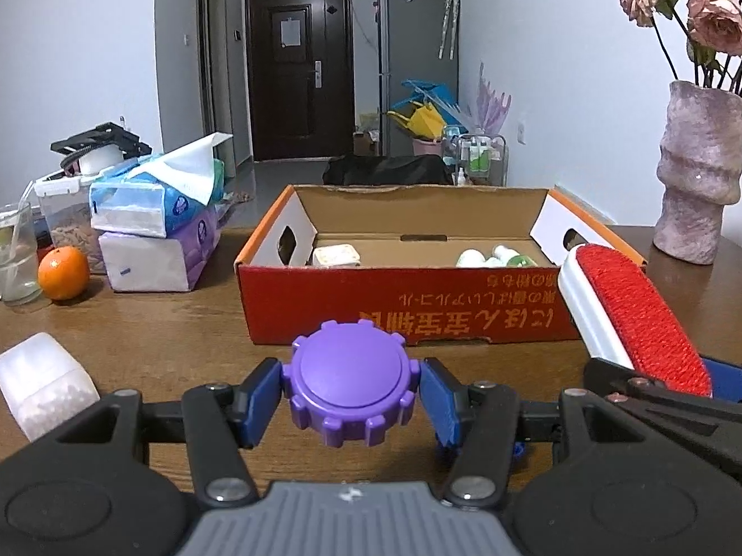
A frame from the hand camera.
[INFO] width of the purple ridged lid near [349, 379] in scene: 46 millimeters
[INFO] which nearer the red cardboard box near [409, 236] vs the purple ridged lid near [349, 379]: the purple ridged lid
